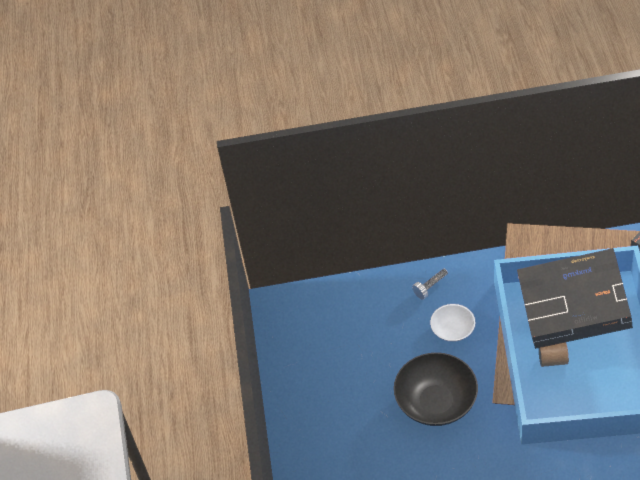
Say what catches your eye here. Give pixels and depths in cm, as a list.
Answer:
- cylinder (554,355): 260.5 cm
- bowl (452,322): 273.0 cm

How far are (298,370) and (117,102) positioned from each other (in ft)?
5.74

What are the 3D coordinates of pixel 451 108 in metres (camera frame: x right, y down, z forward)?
(0.295, -0.295, 2.918)

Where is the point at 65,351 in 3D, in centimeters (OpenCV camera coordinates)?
(-70.1, 30.7, 358.1)

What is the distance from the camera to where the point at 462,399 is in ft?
8.55

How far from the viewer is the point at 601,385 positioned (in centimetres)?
259.8

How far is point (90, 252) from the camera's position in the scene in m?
3.79

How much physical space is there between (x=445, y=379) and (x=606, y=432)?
33.6cm

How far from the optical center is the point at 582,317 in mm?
2558

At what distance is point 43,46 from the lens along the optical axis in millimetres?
4380

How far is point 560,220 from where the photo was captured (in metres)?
3.28

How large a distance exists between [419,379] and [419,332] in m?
0.12

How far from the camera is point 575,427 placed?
249.5 centimetres

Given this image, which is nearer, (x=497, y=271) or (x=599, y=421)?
(x=599, y=421)

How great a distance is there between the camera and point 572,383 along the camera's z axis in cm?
260.7

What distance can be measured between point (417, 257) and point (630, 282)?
70.4 centimetres

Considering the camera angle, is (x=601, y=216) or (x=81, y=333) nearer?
(x=601, y=216)

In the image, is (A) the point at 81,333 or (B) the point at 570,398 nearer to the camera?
(B) the point at 570,398
